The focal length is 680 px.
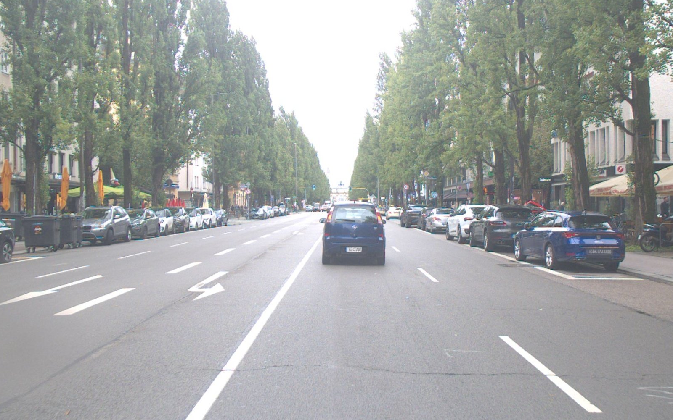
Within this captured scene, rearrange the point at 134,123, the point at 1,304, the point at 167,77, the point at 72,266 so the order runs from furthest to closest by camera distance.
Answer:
the point at 167,77 → the point at 134,123 → the point at 72,266 → the point at 1,304

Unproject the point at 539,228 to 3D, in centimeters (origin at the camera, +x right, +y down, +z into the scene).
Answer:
(554, 49, 1844)

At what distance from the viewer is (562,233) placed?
16.6m

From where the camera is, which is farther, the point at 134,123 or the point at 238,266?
the point at 134,123

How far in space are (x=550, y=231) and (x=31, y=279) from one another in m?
12.6

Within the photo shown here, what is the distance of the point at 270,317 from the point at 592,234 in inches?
391

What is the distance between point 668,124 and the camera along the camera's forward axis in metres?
41.8

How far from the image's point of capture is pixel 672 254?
812 inches

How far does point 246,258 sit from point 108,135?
27.1 meters

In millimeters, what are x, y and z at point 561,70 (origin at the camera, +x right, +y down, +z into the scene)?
(8720, -5174, 26090)

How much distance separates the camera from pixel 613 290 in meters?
12.8

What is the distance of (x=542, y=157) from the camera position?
2314 inches

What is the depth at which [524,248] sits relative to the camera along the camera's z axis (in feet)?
64.2

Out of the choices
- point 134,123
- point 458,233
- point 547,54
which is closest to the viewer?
point 547,54

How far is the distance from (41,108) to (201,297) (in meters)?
27.9

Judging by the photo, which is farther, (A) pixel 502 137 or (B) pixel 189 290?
(A) pixel 502 137

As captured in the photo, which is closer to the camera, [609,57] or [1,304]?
[1,304]

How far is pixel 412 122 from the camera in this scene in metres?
79.2

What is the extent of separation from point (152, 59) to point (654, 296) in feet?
149

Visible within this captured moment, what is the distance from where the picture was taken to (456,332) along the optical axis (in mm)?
8393

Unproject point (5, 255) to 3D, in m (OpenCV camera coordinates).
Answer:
(-9.93, 1.30, 20.63)

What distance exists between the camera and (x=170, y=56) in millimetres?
56130

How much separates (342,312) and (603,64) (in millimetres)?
13812
